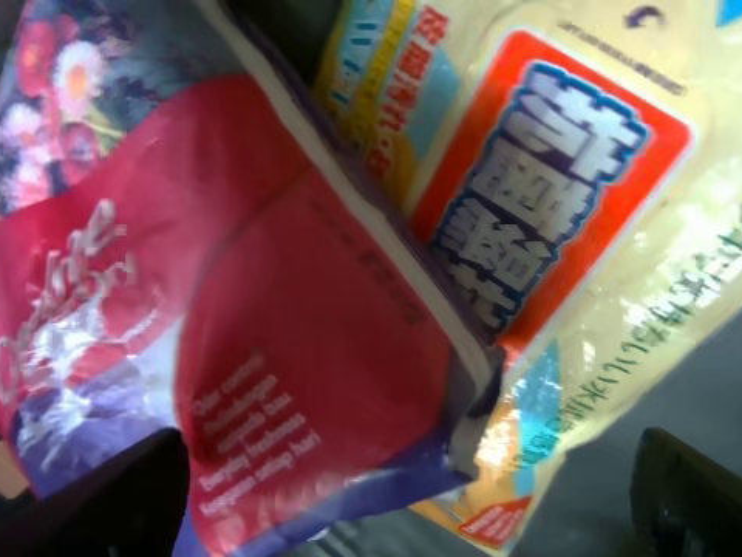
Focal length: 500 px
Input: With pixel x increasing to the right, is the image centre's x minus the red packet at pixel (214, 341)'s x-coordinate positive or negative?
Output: positive
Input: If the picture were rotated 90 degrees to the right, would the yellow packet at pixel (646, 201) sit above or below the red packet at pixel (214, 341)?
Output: below
